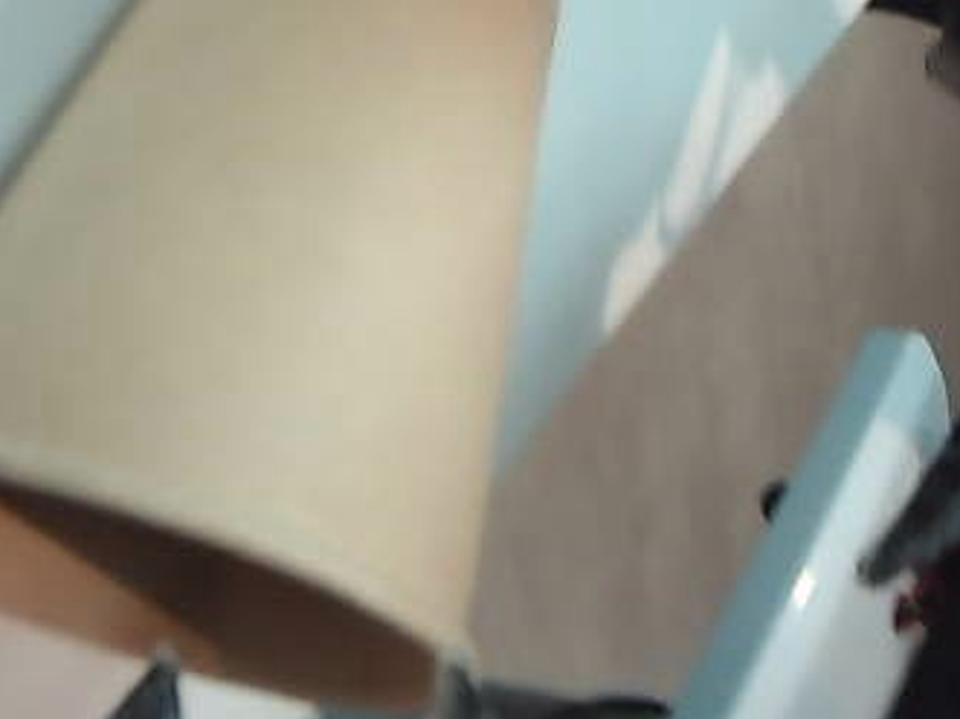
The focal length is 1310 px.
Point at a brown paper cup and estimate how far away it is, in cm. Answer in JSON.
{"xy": [184, 416], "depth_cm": 12.3}
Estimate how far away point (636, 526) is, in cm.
223.2
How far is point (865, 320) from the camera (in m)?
3.236
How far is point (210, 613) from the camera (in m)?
0.176
